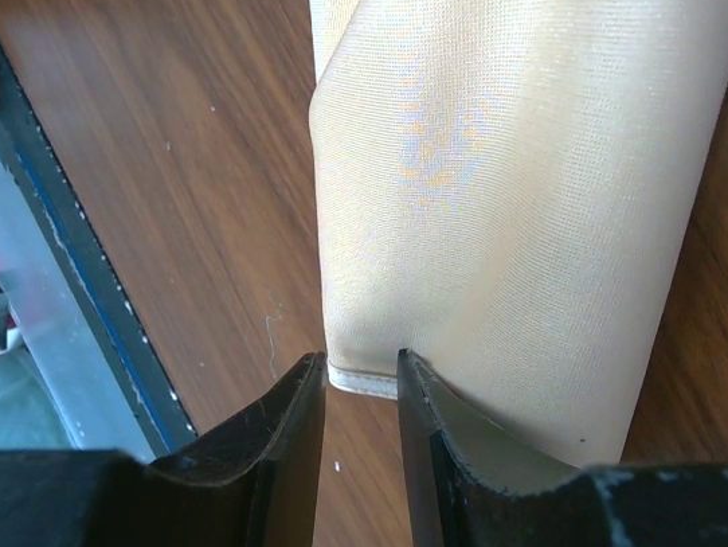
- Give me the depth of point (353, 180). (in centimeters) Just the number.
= 11.9
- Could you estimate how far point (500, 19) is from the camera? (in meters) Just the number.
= 0.087
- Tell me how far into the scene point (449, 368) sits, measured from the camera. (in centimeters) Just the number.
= 12.1
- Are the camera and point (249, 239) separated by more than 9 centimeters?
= yep
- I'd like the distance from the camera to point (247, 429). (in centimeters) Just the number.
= 8.8
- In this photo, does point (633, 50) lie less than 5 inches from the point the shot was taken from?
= yep
